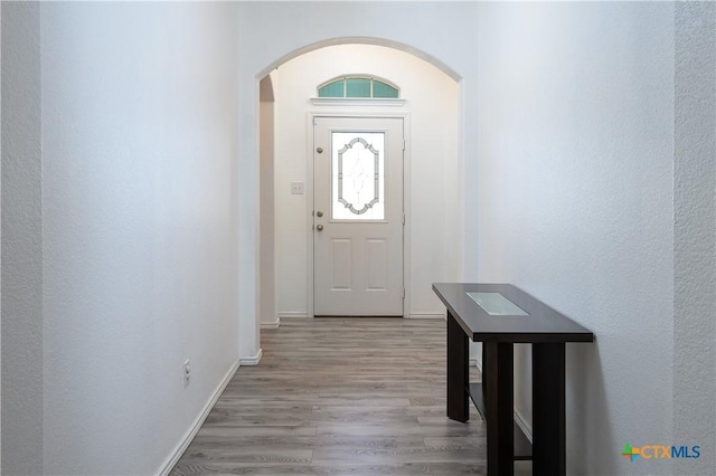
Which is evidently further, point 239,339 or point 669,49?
point 239,339

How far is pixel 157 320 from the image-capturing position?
6.22 feet

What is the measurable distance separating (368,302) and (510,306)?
3.18m

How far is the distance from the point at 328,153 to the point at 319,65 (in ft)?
2.81

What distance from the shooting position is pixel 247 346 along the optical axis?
348 centimetres

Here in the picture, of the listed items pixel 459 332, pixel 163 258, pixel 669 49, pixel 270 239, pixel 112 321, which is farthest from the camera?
pixel 270 239

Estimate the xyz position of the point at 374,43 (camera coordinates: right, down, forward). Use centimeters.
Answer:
(11, -136, 356)

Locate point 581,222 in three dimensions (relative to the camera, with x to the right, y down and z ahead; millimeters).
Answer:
(759, -51, 1732)

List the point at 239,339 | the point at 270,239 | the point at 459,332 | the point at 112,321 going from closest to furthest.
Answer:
the point at 112,321 < the point at 459,332 < the point at 239,339 < the point at 270,239

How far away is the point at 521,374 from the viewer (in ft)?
7.96

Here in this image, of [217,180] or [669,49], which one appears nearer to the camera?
[669,49]

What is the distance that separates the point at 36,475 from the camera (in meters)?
1.15

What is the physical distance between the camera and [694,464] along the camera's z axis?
1100mm

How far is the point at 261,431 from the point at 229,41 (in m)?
2.31

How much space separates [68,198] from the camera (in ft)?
4.25

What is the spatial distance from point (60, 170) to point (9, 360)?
46 centimetres

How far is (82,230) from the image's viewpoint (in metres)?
1.36

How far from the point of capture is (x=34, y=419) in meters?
1.14

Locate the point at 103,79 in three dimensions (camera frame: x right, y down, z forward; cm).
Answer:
(-74, -46, 148)

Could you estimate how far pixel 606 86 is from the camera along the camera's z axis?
1.54m

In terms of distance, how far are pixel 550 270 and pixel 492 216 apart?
107cm

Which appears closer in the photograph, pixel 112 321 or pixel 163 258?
pixel 112 321

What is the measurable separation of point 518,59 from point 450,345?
1.47m
